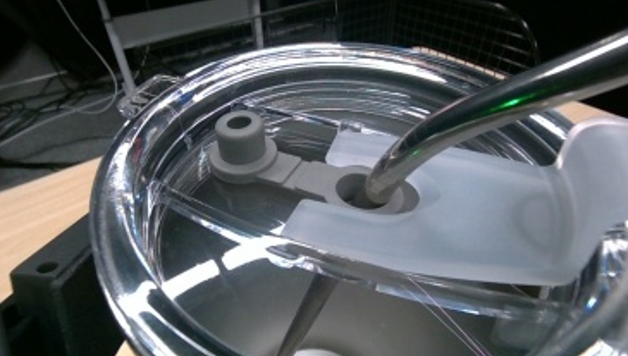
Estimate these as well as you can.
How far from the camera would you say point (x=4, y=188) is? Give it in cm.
143.2 cm.
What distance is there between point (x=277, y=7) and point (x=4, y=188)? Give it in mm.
1669 mm.
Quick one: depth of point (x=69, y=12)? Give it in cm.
179.1 cm.
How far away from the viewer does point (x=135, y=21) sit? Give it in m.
1.843 m.
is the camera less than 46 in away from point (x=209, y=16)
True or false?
False.
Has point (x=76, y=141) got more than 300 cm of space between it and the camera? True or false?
False.
